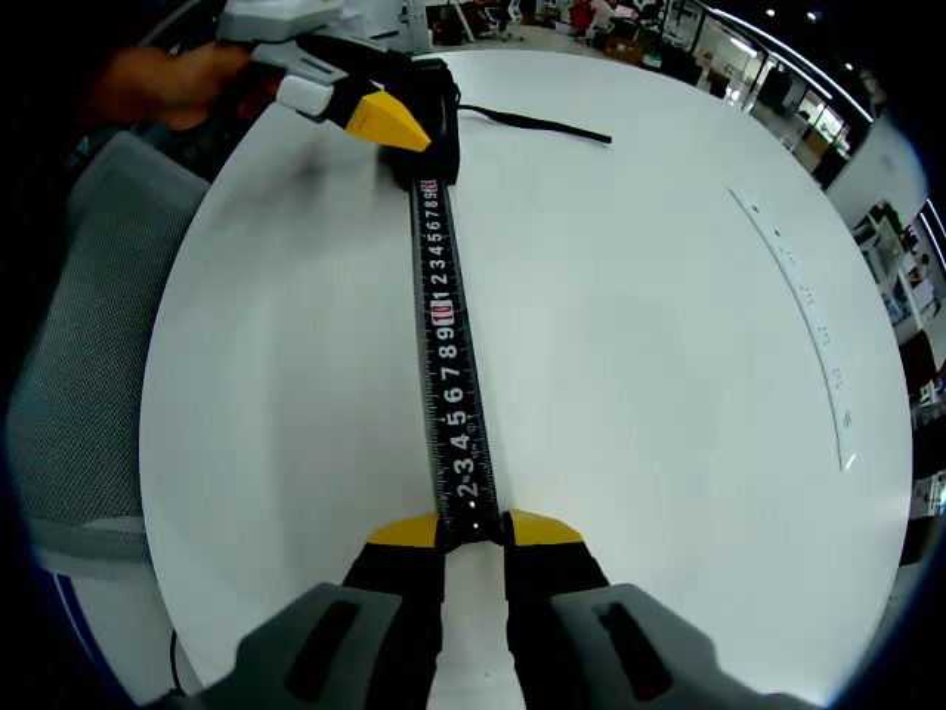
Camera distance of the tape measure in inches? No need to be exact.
It's 5 in away.
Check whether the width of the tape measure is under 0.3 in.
No
